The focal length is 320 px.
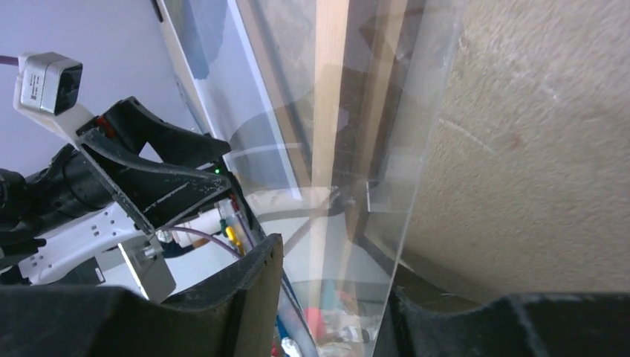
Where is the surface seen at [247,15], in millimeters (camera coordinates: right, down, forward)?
(-43, -97, 186)

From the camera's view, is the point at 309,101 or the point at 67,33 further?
the point at 67,33

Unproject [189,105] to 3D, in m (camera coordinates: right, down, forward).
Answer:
(-0.297, -0.173, 0.722)

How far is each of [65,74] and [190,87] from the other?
0.307m

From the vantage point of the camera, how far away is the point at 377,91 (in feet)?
0.327

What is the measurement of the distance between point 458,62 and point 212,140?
34.4cm

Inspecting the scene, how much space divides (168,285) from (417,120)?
1576mm

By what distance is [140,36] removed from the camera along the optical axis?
1.993ft

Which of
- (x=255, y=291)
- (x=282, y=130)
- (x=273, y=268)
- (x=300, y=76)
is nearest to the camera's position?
(x=255, y=291)

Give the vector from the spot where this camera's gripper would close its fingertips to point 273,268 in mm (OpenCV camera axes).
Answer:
(-15, 4, -34)

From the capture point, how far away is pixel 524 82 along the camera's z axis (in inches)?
2.62

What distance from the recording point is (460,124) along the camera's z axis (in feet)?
0.279

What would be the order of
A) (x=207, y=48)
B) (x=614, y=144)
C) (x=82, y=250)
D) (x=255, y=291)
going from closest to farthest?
1. (x=614, y=144)
2. (x=255, y=291)
3. (x=207, y=48)
4. (x=82, y=250)

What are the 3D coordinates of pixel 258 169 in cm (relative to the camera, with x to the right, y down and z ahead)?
(-6.1, -1.3, 31.3)

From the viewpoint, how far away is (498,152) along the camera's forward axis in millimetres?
79

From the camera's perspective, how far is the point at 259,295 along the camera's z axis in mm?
88

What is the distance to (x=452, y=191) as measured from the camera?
3.85 inches

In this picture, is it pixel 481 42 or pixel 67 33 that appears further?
pixel 67 33

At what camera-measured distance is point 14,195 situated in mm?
266

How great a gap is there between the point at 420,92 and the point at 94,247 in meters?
0.564

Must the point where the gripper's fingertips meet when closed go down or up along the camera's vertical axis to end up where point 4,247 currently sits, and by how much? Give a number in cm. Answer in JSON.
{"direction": "down", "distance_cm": 3.5}

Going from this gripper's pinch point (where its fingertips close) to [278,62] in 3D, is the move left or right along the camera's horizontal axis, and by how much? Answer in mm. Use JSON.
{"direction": "left", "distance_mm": 21}

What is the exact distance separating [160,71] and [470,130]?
732 mm

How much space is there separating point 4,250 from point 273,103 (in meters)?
0.310

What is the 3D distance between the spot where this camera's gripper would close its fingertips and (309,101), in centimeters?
6.8

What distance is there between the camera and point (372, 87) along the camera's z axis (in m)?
0.099
